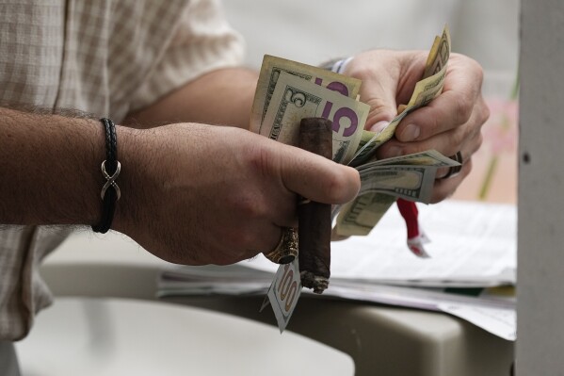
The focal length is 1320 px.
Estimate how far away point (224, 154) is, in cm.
79.7
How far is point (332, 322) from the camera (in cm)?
103.9
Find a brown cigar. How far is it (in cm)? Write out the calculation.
Pixel: (314, 212)
Edges: (314, 291), (316, 118)
Size in pixels = √((316 − 314)² + (291 − 118)²) = 173 px
Physical size ≈ 10.3 cm
Distance from the camera = focal length × physical size / size in pixels = 1320 × 10.3 / 173 = 78.6 cm
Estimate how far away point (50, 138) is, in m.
0.818
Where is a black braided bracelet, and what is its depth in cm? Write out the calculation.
Pixel: (109, 177)
Edges: (104, 233), (111, 121)
Size in pixels = √((111 − 104)² + (233 − 121)²) = 112 px
Physical size ≈ 6.8 cm
Distance from the camera = focal length × physical size / size in pixels = 1320 × 6.8 / 112 = 80.1 cm
